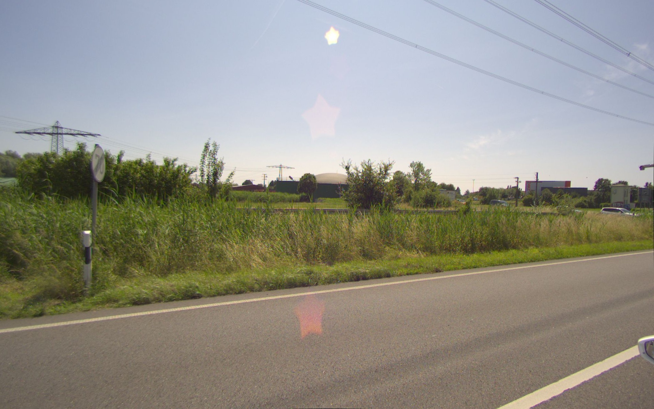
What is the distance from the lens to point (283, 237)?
941cm

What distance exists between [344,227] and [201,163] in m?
8.77

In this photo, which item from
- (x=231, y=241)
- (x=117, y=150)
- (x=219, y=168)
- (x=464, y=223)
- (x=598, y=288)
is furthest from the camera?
(x=219, y=168)

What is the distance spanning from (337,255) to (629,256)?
9.90 m

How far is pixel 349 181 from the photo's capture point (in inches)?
796

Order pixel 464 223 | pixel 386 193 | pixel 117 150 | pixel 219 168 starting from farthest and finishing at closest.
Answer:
pixel 386 193 > pixel 219 168 > pixel 117 150 > pixel 464 223

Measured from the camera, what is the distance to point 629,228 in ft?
65.9

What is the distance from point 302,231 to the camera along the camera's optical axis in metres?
9.16

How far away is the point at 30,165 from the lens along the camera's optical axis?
1217 cm

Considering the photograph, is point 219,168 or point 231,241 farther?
point 219,168

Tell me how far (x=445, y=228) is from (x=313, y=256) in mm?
4907

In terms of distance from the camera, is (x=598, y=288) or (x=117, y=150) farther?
(x=117, y=150)

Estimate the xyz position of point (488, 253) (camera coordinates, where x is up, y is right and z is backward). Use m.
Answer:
(-1.39, 4.98, -10.49)

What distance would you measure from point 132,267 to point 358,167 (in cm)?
1441

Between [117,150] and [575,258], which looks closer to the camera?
[575,258]

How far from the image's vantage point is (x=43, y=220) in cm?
758

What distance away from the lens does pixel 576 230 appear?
53.5ft

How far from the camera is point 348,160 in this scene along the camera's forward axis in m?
20.5

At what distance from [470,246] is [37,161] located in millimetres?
15879

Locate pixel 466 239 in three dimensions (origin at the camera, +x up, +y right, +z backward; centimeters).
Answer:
(-111, 483, -1184)

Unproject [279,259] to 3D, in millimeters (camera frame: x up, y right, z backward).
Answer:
(-1283, -1272, -8512)

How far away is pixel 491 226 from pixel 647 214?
19.8m

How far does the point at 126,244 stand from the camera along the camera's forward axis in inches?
291
